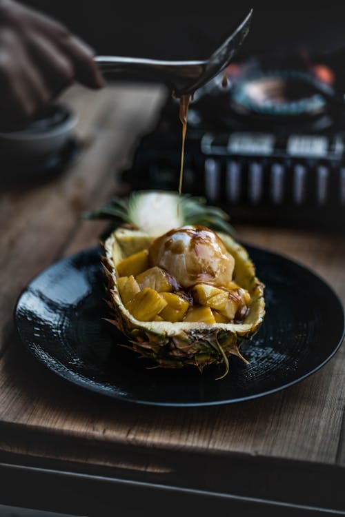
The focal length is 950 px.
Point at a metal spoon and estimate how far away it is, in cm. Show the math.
Location: (179, 69)
Edge pixels: (104, 72), (235, 53)
Size in pixels = sqrt((235 - 104)**2 + (72 - 53)**2) = 132 px
Actual size ~ 10.9 cm
Distance = focal length * actual size / size in pixels = 950 * 10.9 / 132 = 78.4 cm
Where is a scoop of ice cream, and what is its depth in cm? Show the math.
Location: (193, 256)
Edge pixels: (151, 244), (233, 268)
Size in pixels = sqrt((233 - 151)**2 + (268 - 244)**2) = 85 px
Actual size ~ 6.6 cm
Distance = focal length * actual size / size in pixels = 950 * 6.6 / 85 = 73.8 cm
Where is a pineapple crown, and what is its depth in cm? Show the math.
Location: (163, 212)
Edge pixels: (84, 212), (229, 218)
Size in pixels = sqrt((229 - 84)**2 + (218 - 212)**2) = 145 px
Actual size ~ 13.1 cm
Distance = focal length * actual size / size in pixels = 950 * 13.1 / 145 = 85.8 cm
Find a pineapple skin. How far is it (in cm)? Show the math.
Location: (182, 333)
Edge pixels: (109, 319), (262, 320)
Size in pixels = sqrt((262 - 109)**2 + (320 - 319)**2) = 153 px
Actual size ~ 11.2 cm
Distance = focal length * actual size / size in pixels = 950 * 11.2 / 153 = 69.5 cm
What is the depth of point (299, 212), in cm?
99.1
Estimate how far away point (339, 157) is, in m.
0.980
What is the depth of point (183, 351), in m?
0.690
